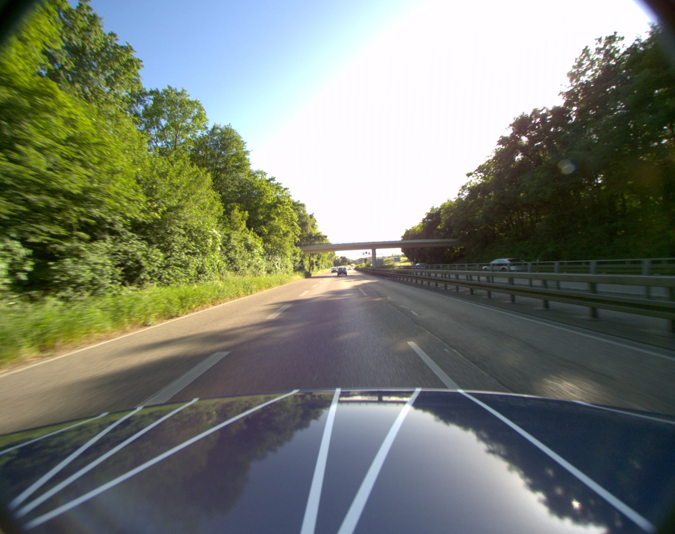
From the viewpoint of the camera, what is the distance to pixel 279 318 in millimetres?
7986

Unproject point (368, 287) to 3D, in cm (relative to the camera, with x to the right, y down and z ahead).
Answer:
(229, 140, 1811)

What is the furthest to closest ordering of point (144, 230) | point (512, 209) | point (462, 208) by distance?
point (462, 208)
point (512, 209)
point (144, 230)

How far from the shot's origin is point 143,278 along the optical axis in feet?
33.6

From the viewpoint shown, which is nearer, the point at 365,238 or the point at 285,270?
the point at 285,270

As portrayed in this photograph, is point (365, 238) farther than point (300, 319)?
Yes

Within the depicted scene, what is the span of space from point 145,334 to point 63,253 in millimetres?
4694

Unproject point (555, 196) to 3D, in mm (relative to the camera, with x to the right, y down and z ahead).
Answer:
(20846, -7053, 22853)

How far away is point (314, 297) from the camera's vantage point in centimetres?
1323

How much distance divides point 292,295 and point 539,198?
26.4m

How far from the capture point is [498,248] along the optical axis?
115ft

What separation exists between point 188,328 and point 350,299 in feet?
23.4

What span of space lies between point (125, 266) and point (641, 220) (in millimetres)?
38587

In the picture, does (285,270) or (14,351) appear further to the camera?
(285,270)

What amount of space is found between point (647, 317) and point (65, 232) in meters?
16.6

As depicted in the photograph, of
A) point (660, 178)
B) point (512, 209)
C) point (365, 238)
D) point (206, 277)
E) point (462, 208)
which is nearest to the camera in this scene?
point (206, 277)

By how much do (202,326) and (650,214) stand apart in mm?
30604

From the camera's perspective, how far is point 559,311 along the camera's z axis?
7.19 metres

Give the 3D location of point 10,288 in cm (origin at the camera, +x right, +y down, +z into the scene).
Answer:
(-946, 55, 684)

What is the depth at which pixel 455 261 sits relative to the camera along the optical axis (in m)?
54.2

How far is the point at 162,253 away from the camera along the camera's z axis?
12.0m

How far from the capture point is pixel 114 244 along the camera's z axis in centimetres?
976

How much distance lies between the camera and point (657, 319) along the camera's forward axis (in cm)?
420
